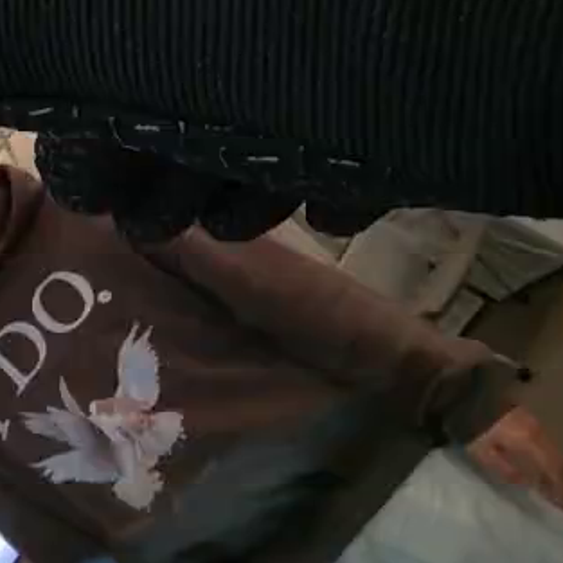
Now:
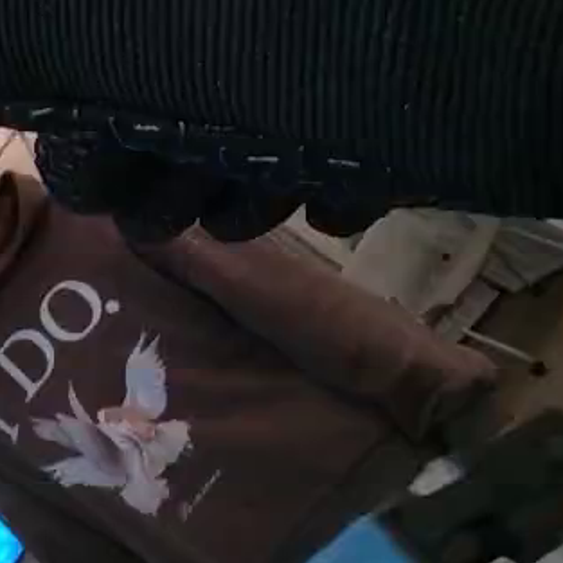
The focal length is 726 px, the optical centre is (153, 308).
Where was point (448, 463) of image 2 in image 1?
[448, 453]
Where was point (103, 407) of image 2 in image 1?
[95, 399]
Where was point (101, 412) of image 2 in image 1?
[93, 404]
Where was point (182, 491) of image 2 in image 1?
[175, 484]
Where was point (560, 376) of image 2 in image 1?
[547, 380]
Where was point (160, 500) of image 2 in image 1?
[154, 494]
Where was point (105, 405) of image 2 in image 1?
[96, 397]
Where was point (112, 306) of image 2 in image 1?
[105, 296]
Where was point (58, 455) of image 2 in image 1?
[49, 451]
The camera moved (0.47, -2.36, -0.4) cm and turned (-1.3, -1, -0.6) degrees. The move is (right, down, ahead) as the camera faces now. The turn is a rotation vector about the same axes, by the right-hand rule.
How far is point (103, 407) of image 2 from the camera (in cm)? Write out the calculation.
Same point in image 1: (95, 399)
Lens distortion: small
With the camera's turn undone = (95, 399) rotated by (1.3, 1, 0.6) degrees = (107, 382)
Parallax in y = 382 - 407 = -25 px
Pixels from centre = 382 - 308 = 74 px
Depth = (focal length * move down - pixels from centre * move ahead) / parallax = (726 * (-2.36) - 74 * (-0.4)) / (-25) = (-1713.36 - (-29.6)) / (-25) = -1683.76 / (-25) = 67.4 cm
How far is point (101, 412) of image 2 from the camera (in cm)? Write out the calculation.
Same point in image 1: (93, 404)
Lens distortion: small
With the camera's turn undone = (93, 404) rotated by (1.3, 1, 0.6) degrees = (105, 387)
Parallax in y = 387 - 412 = -25 px
Pixels from centre = 387 - 308 = 79 px
Depth = (focal length * move down - pixels from centre * move ahead) / parallax = (726 * (-2.36) - 79 * (-0.4)) / (-25) = (-1713.36 - (-31.6)) / (-25) = -1681.76 / (-25) = 67.3 cm
